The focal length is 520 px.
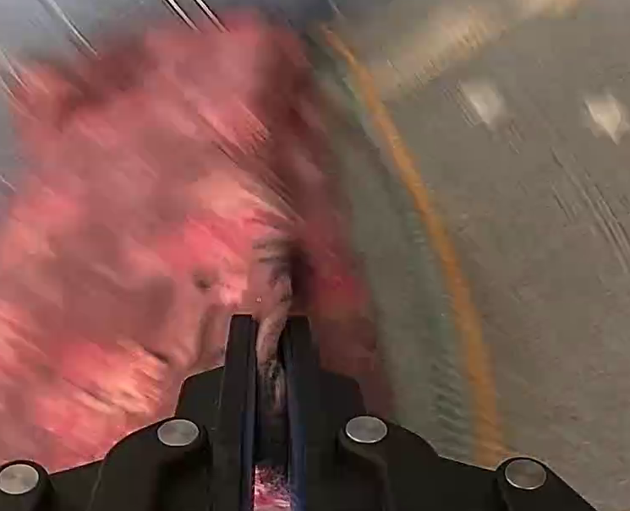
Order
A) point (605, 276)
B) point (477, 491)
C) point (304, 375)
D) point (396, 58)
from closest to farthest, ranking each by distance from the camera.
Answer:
point (477, 491) < point (304, 375) < point (605, 276) < point (396, 58)

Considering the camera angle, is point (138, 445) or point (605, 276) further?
point (605, 276)

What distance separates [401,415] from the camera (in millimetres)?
153

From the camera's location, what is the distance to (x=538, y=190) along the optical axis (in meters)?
0.163

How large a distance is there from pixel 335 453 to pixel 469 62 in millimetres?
189

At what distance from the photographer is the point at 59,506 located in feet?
0.207

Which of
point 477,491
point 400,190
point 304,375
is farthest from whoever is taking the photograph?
point 400,190

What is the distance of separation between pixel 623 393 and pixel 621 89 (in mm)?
107

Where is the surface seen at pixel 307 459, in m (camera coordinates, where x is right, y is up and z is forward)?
(-0.001, -0.033, 0.078)

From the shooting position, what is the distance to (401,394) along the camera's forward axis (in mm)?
157

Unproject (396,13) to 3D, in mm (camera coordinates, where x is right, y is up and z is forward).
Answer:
(49, 136, 270)

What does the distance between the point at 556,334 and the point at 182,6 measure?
296 millimetres

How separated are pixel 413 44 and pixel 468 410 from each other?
0.182m

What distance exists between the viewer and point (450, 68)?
0.714 feet

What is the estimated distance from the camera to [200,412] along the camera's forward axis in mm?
88

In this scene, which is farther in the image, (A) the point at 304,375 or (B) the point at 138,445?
(A) the point at 304,375

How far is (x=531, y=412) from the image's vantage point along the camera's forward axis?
0.441 ft

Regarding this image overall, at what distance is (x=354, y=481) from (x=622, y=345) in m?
0.097

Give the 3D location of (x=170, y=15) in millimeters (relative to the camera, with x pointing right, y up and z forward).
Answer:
(-95, 159, 309)

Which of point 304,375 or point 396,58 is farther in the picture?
point 396,58

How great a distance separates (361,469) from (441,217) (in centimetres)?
12.1

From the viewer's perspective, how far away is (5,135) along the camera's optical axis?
1.181 ft

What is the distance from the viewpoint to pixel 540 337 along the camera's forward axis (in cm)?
14.2
